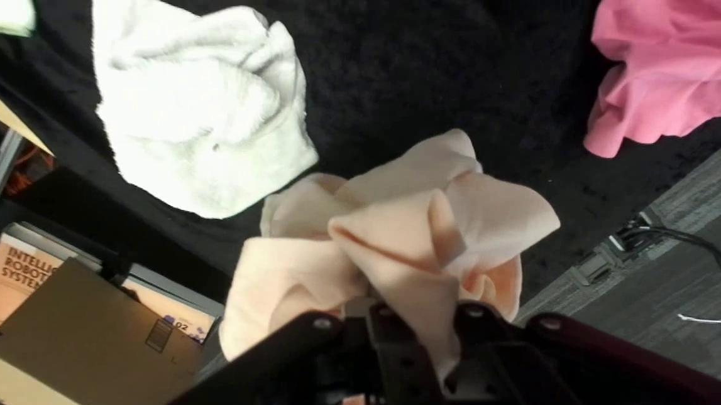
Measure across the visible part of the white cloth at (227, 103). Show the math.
Physical size ≈ 17.7 cm
Edges: (98, 113), (304, 98)
Apparent size = √((304 - 98)² + (113 - 98)²) = 207 px
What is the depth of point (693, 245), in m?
1.510
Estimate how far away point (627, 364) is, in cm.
10.4
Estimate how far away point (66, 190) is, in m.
1.020
